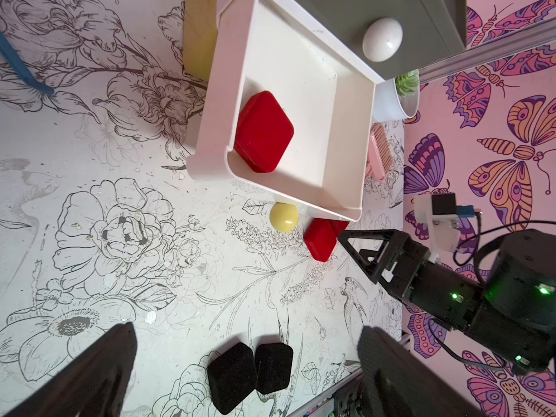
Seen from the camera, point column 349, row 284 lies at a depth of 20.9 in.
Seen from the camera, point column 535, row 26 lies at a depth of 25.1 in.
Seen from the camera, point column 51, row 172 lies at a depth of 7.1 in.
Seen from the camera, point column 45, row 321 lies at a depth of 7.0 in.
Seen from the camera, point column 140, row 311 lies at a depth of 9.2 in.
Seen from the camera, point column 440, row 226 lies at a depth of 12.8 in.
